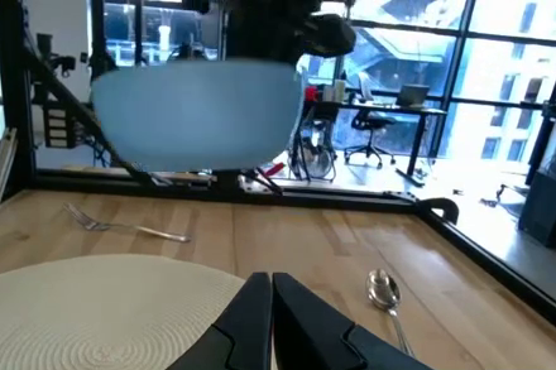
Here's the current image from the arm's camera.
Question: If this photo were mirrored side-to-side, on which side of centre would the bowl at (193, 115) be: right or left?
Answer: Right.

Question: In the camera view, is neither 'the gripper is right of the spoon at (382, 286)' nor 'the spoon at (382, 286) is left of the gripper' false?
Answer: No.

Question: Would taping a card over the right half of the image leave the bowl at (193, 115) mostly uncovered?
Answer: Yes.

